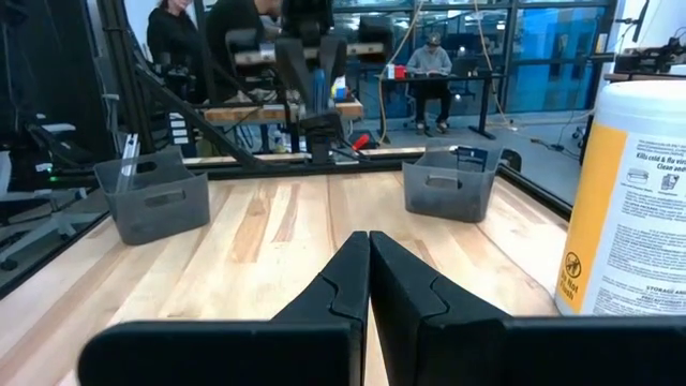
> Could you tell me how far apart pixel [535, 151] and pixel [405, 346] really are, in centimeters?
about 461.6 cm
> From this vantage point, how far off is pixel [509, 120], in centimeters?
about 485.6 cm
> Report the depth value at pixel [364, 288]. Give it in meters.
about 0.070 m
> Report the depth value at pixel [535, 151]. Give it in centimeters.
about 406.4 cm
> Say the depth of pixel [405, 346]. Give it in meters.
about 0.071 m
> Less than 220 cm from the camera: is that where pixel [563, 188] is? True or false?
false
